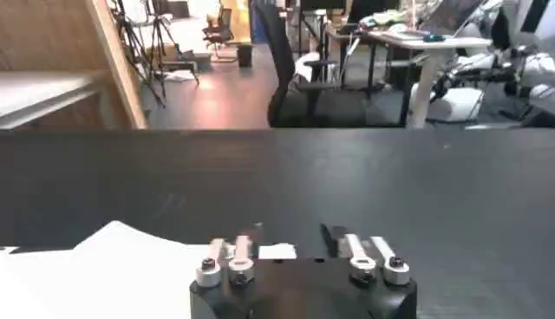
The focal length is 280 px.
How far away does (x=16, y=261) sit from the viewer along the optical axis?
10.16 inches

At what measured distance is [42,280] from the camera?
237 mm

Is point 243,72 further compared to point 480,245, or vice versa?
point 243,72

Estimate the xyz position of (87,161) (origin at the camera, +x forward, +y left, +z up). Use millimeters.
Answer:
(423, 290, 2)

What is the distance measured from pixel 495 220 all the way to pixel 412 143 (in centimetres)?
17.1

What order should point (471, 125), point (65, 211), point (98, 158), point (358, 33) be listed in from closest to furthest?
point (65, 211)
point (98, 158)
point (358, 33)
point (471, 125)

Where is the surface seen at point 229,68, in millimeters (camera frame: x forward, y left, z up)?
(5104, 907, 1719)

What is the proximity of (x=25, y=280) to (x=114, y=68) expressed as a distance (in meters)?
0.860

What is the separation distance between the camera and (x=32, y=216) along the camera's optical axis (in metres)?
0.315

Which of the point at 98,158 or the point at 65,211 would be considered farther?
the point at 98,158

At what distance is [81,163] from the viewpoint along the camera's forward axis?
418mm

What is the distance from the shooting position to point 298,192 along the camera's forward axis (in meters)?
0.333

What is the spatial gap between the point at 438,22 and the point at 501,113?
1.580 metres

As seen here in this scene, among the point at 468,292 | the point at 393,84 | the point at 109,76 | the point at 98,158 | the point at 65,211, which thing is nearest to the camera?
the point at 468,292

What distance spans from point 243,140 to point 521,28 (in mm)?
1655

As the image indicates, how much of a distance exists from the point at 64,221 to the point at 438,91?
73.15 inches

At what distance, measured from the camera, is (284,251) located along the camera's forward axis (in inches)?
10.14

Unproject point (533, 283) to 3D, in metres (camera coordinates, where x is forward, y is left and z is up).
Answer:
(0.218, -0.197, -0.094)

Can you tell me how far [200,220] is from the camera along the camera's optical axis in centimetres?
29.8

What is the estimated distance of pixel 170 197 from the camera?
0.336 meters

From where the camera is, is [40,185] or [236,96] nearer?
[40,185]

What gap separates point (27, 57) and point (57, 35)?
0.191 m

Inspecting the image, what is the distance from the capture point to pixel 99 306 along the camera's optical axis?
213 mm
